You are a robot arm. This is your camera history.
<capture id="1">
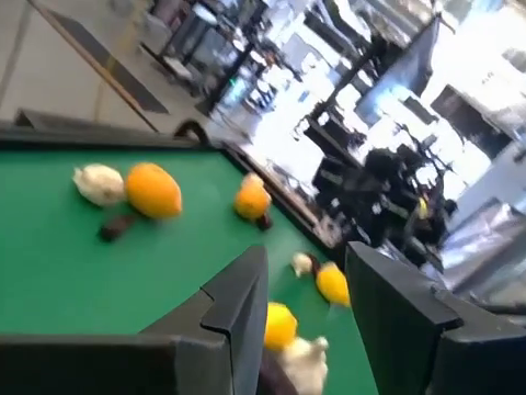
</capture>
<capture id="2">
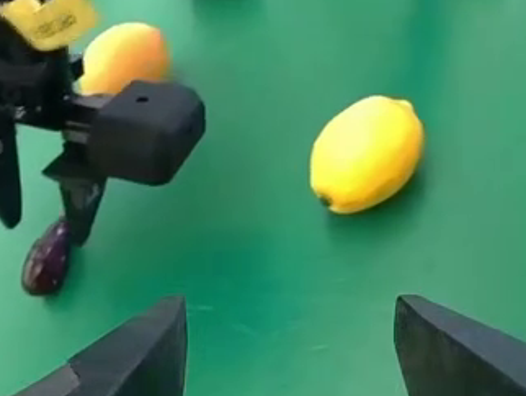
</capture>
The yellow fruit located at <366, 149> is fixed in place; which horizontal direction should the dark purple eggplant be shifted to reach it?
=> right
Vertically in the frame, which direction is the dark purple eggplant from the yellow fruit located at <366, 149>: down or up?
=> down
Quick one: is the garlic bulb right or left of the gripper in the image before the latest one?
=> left
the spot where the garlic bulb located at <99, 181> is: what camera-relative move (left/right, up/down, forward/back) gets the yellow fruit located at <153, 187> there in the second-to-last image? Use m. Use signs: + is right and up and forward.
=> -0.045, +0.006, -0.039
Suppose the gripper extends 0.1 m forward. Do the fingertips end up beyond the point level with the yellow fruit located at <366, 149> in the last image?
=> no
